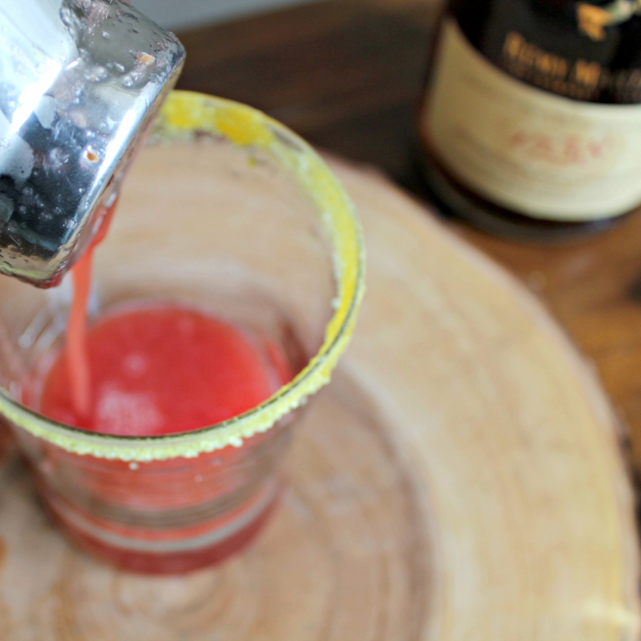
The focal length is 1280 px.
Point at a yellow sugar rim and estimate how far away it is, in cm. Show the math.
Position in the image: (275, 406)
Endpoints: (29, 429), (336, 183)
Apparent size = √((336 − 29)² + (429 − 183)²) = 393 px
True size ≈ 7.4 cm
Depth = focal length × true size / apparent size = 1280 × 7.4 / 393 = 24.1 cm
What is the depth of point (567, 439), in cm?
28.7
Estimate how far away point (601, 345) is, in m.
0.316
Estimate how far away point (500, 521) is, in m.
0.279
